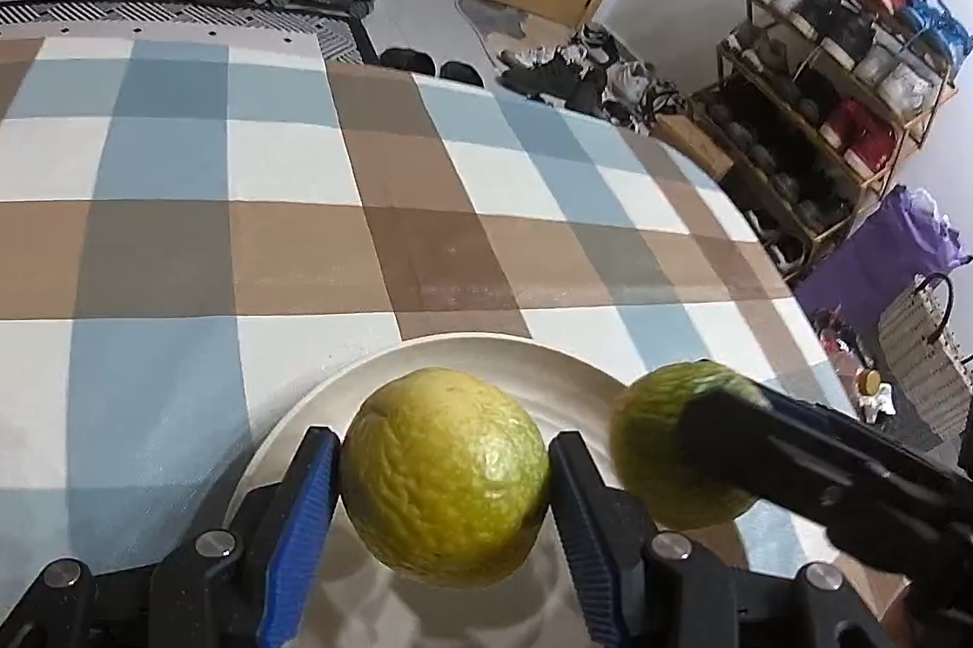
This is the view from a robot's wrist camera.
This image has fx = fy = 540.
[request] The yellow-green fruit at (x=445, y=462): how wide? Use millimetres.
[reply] 46
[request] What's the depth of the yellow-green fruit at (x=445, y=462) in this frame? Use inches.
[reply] 4.0
